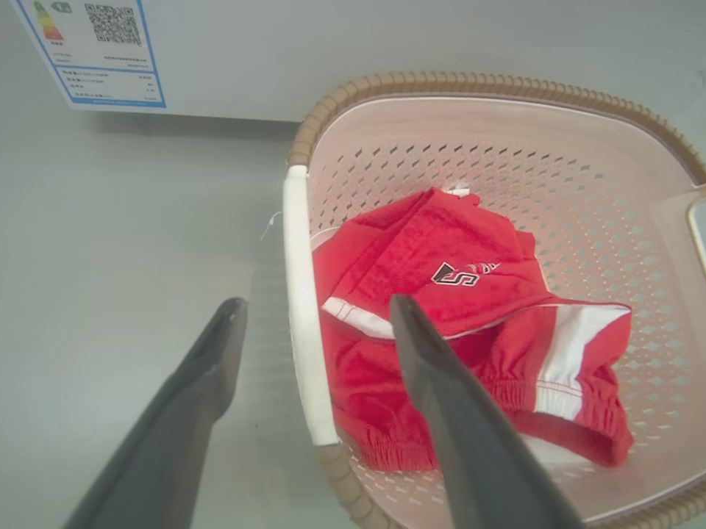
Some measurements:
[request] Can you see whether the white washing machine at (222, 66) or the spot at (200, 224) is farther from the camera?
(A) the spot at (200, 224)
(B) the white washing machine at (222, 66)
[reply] (A)
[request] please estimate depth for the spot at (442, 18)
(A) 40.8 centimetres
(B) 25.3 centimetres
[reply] (B)
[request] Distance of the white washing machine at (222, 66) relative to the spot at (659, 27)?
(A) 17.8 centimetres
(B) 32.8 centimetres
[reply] (B)
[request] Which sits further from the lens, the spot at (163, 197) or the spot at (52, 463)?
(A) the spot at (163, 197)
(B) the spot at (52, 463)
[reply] (A)
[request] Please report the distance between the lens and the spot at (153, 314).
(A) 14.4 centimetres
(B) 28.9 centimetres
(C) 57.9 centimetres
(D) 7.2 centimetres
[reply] (B)
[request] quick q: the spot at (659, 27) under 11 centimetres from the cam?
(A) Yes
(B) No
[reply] (B)
